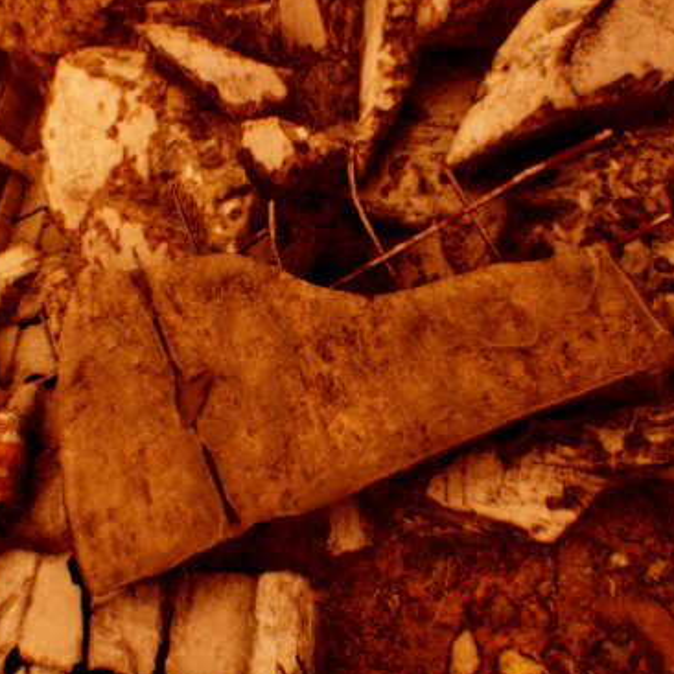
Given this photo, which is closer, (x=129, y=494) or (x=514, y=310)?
(x=514, y=310)

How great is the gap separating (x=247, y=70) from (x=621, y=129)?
2.95 meters

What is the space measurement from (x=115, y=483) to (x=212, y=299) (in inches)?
56.6

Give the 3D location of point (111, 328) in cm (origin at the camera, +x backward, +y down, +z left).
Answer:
(-392, -6, 157)

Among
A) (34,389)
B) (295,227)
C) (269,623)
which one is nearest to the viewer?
(269,623)

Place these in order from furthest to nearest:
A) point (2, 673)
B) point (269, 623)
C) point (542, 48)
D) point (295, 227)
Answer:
point (2, 673) > point (295, 227) > point (269, 623) > point (542, 48)

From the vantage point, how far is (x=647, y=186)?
144 inches

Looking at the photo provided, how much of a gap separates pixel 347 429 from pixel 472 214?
1.35 metres

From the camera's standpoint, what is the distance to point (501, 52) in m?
3.44

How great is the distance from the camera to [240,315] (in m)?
3.55

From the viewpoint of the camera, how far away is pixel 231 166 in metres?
5.06

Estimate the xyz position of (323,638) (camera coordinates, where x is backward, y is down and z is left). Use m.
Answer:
(-3.69, 1.84, 0.11)

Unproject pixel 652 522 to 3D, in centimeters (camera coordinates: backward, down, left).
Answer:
(-339, 98, -165)

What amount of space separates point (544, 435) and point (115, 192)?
14.6 feet

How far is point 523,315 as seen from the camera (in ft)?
9.73

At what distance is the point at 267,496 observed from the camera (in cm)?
348

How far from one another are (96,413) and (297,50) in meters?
3.41

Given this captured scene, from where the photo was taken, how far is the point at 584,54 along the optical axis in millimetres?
3168

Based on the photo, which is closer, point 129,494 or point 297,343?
point 297,343

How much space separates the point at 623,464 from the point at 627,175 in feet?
5.45

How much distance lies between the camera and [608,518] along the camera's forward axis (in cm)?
342

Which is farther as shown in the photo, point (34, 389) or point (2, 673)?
point (34, 389)

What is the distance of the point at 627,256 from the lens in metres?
3.57
